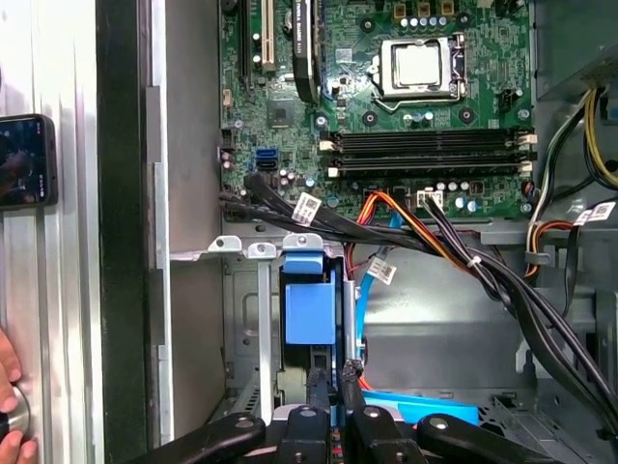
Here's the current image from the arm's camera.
Would the phone have a smaller row number than the CPU socket in an image array where row 0 is the top? Answer: no
Suppose the image were accidentally flipped horizontally. Would the CPU socket then show up to the right or left of the phone? Answer: left
If the phone is tapped gently on its left side as the camera sees it, so it shifts a bit, are the CPU socket and the phone closer together or further apart afterwards? Answer: closer together
